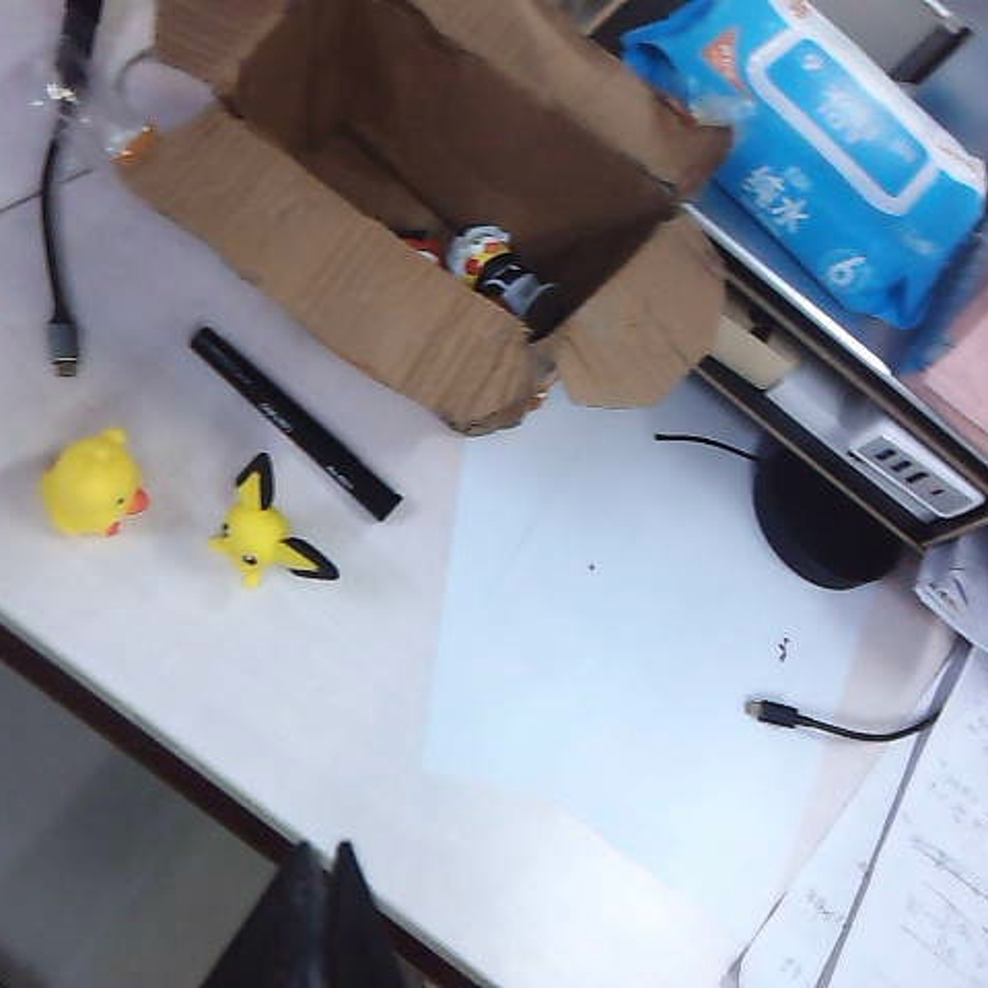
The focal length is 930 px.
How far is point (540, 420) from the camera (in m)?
0.566
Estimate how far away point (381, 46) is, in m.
0.463
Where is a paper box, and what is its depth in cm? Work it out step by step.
Position in the image: (344, 239)
Edge pixels: (165, 216), (684, 216)
Span in the image = 684 - 165 = 519 px
Actual span ≈ 23.7 cm
Depth = focal length · actual span / span in the image = 930 · 23.7 / 519 = 42.5 cm
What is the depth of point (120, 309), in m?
0.498
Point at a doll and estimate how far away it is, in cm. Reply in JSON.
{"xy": [478, 256], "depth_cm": 50.4}
